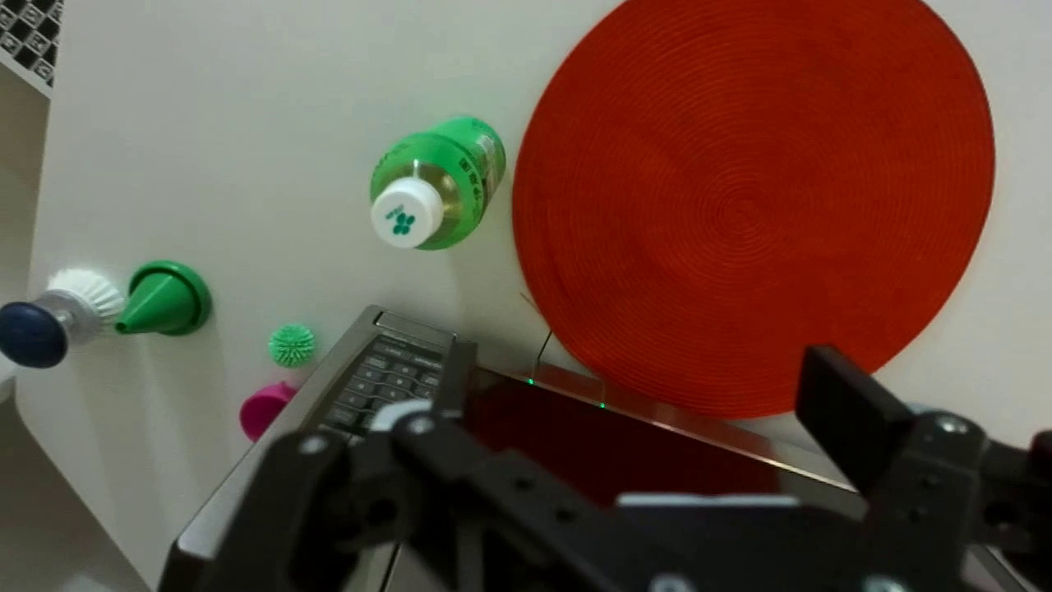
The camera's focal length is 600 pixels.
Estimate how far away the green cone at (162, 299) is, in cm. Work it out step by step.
Real size ≈ 6.2 cm
Opposite edges: (162, 334), (164, 260)
Size in the image = √((164 − 162)² + (334 − 260)²) = 74 px
Depth = focal length × real size ÷ size in the image = 600 × 6.2 ÷ 74 = 50.3 cm
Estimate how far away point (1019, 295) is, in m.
0.497
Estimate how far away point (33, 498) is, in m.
0.731
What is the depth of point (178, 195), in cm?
49.5
